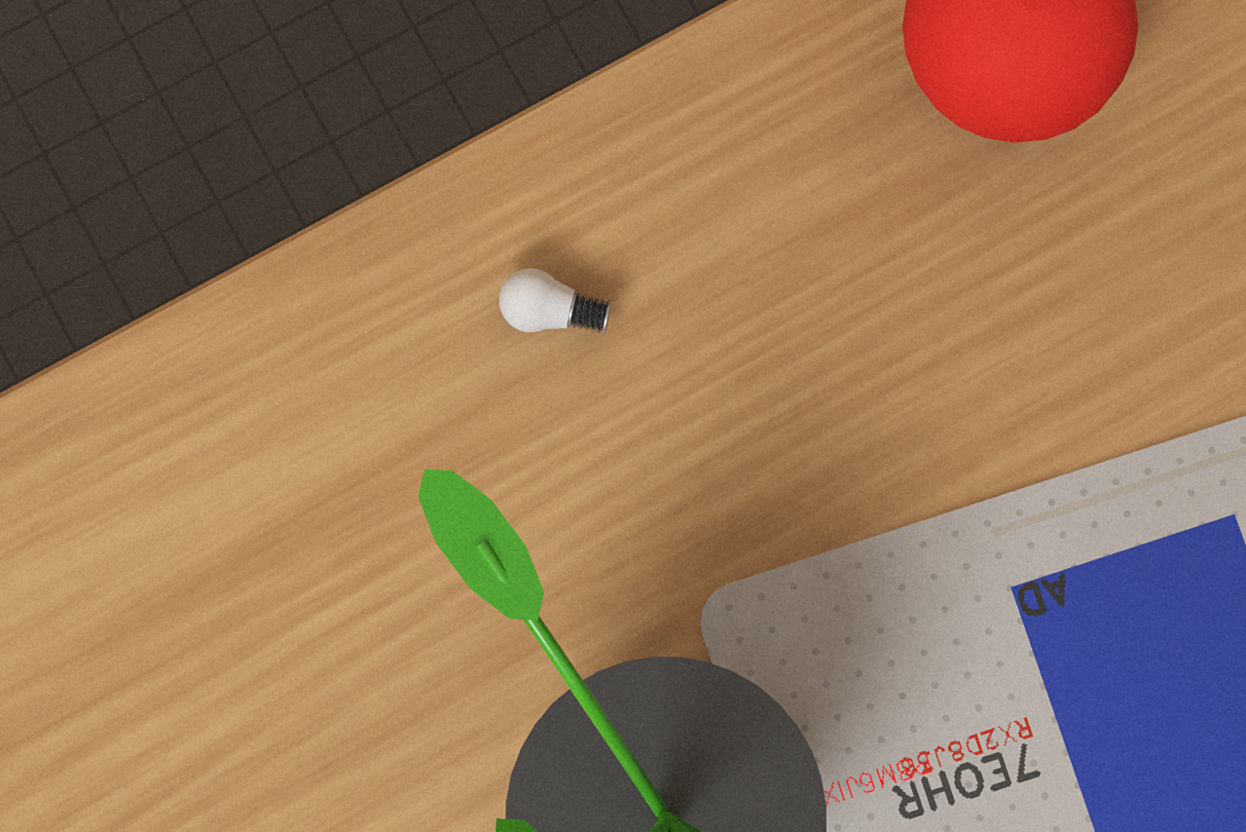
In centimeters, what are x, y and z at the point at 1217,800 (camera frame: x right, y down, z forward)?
(18.2, 11.7, 77.6)

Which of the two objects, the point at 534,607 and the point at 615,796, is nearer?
the point at 534,607

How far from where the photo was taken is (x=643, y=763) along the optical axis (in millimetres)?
698

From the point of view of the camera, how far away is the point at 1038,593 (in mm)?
784

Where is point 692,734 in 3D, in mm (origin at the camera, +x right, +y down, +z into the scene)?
(19, 88, 699)

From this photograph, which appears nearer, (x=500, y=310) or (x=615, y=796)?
(x=615, y=796)

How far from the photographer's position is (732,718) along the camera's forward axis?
0.700 m

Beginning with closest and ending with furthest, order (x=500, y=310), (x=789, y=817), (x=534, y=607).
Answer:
(x=534, y=607) → (x=789, y=817) → (x=500, y=310)

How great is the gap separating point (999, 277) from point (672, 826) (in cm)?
24.5

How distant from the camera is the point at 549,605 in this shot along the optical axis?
0.785m

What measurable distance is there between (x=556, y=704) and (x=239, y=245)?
3.181 ft

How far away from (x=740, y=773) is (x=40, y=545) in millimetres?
238

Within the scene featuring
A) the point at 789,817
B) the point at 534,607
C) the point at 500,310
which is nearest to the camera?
the point at 534,607

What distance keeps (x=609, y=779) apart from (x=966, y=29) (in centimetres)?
24.4

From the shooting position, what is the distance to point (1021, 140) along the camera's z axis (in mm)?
774

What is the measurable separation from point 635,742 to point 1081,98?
23.5 cm

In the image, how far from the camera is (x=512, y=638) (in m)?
0.783

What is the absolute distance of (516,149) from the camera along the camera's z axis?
0.804m

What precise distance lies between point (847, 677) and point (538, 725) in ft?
0.404

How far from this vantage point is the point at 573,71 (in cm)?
164.0

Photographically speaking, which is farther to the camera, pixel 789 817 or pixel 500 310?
pixel 500 310

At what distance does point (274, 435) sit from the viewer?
79.2 centimetres

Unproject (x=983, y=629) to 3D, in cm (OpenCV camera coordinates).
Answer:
(11.1, 6.6, 78.2)
